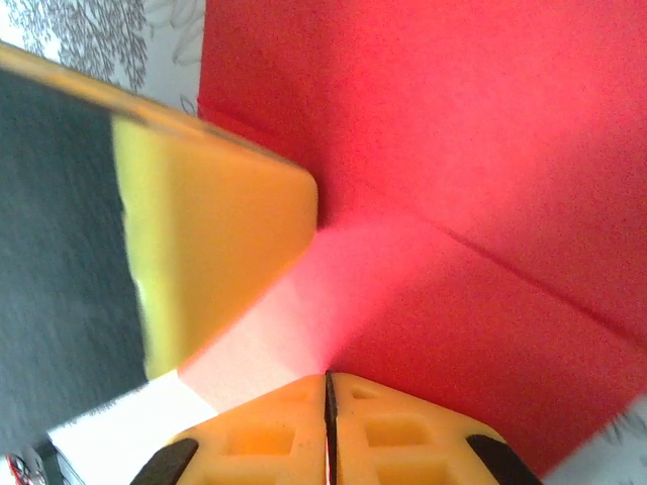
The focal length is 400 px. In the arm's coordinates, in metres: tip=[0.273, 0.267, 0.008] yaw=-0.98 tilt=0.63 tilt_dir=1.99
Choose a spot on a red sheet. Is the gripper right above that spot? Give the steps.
Red sheet: at (468, 133)
Where the gripper would land: (332, 391)
Offset right in the image ≈ 0.025 m
Offset up in the image ≈ 0.061 m
Image right, in the arm's axes = (cos(yaw), sin(yaw)) = (cos(-0.98), sin(-0.98)) = (0.557, -0.830)
Image up, in the arm's axes = (-sin(yaw), cos(yaw)) = (0.830, 0.557)
Move = offset right × image right + offset up × image up = 0.025 × (0.557, -0.830) + 0.061 × (0.830, 0.557) = (0.065, 0.013) m
Goal = tip + move = (0.273, 0.267) + (0.065, 0.013) = (0.338, 0.280) m
Length of the move = √(0.065² + 0.013²) = 0.066 m
Lined up (within 0.02 m)? 0.066 ≥ 0.02, so no
